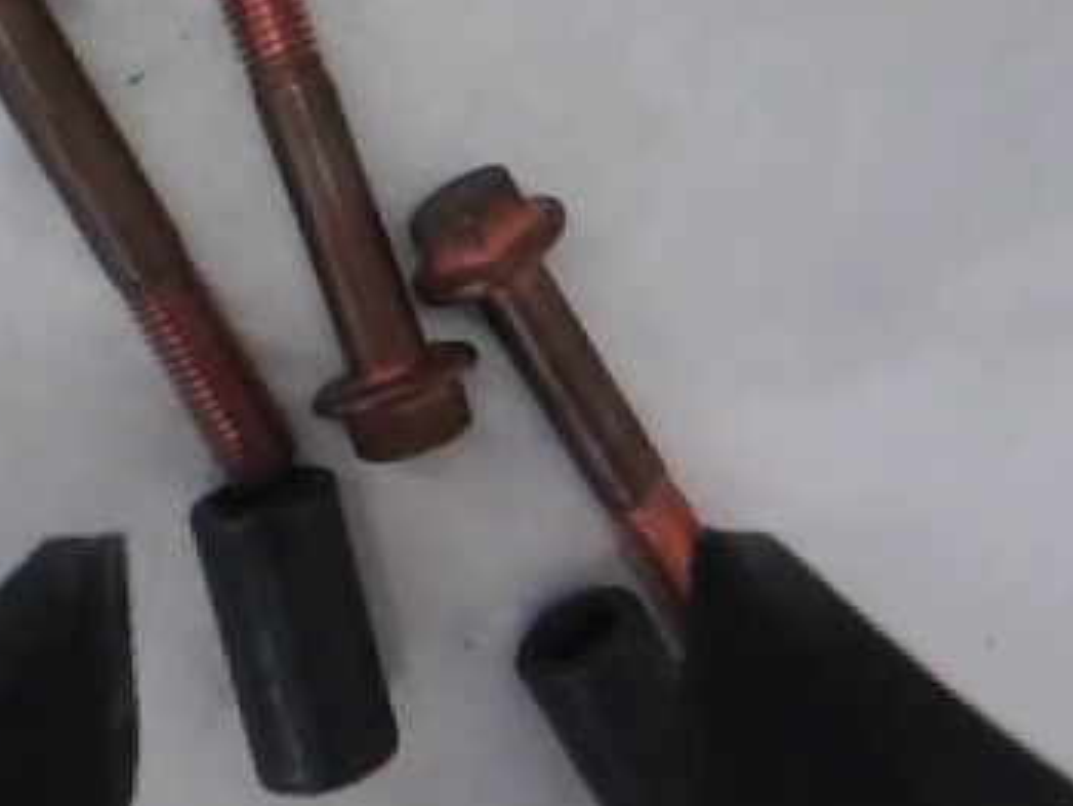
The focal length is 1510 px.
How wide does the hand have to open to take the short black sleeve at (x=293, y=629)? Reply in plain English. The true width of the short black sleeve at (x=293, y=629) is 1.7 cm.
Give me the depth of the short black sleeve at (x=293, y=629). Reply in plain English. The estimated depth of the short black sleeve at (x=293, y=629) from the camera is 17.1 cm.
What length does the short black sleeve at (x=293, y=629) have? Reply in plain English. Physically, the short black sleeve at (x=293, y=629) is about 3.7 cm in length.
